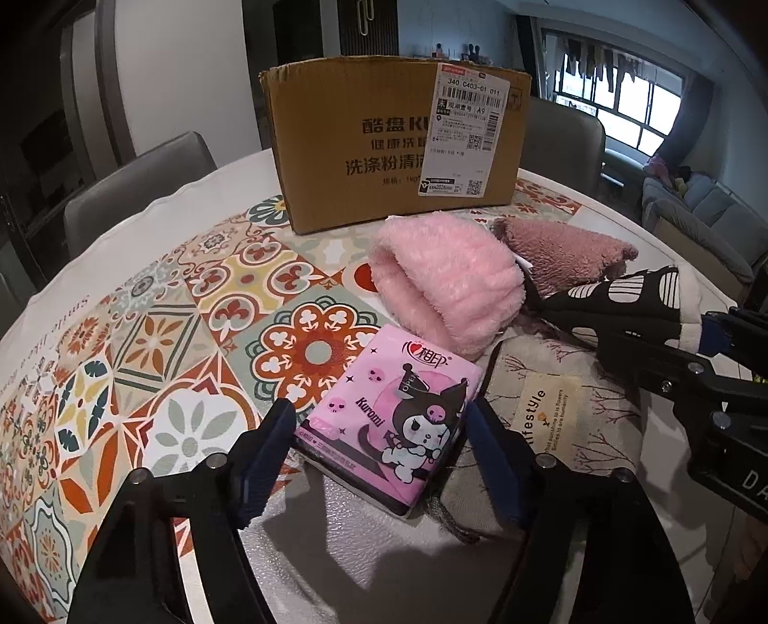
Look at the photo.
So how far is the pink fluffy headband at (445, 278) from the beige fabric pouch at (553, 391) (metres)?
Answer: 0.071
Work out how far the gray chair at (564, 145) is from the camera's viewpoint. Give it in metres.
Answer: 0.357
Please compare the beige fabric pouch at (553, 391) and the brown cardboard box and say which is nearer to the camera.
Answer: beige fabric pouch
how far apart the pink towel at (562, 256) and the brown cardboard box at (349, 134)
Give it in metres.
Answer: 0.171
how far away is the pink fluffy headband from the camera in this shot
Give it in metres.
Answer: 0.124
